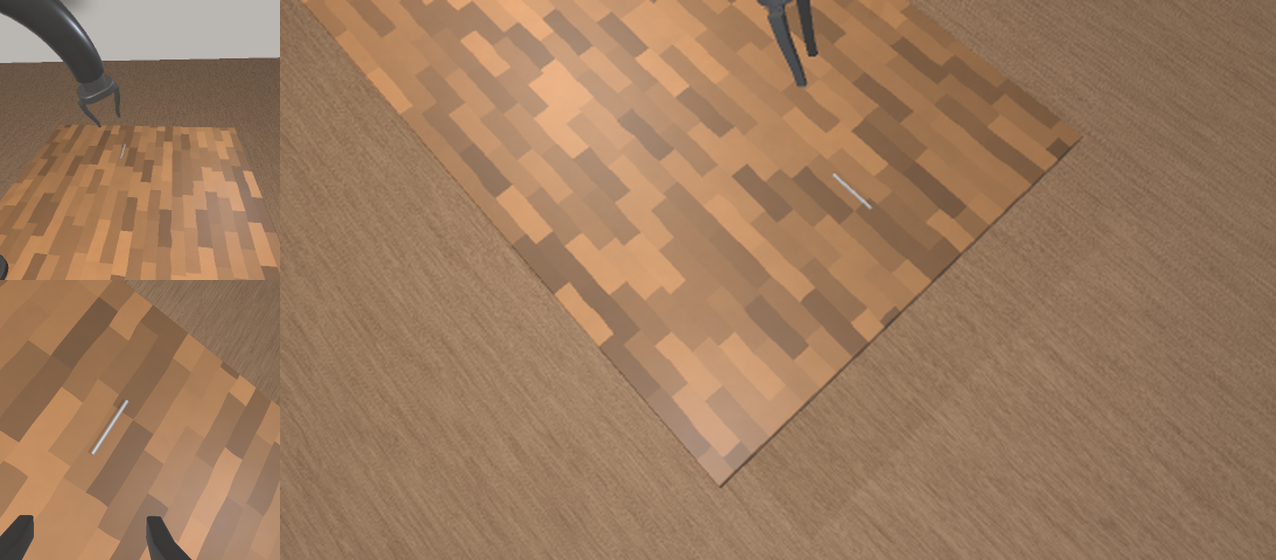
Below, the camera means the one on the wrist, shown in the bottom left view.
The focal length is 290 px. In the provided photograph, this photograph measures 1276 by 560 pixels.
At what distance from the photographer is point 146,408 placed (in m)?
0.382

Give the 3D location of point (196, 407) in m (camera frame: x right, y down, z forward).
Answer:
(0.080, -0.018, 0.409)

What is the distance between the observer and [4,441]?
0.313 meters

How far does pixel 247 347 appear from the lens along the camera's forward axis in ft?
5.657

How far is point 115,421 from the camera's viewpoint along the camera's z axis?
360mm

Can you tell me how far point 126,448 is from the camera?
1.187ft

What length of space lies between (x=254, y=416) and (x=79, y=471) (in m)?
0.272

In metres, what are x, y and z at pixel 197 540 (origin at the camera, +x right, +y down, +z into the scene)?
(0.074, 0.155, 0.371)

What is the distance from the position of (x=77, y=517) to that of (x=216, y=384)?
0.875 feet

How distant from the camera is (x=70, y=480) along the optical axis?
330mm

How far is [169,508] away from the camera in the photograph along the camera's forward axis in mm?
367

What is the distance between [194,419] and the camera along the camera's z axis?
404 mm

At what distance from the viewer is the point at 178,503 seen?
1.221 feet

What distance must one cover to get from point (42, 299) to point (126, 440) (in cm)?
21.0

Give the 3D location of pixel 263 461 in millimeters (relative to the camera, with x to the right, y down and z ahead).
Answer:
(180, 61, 431)
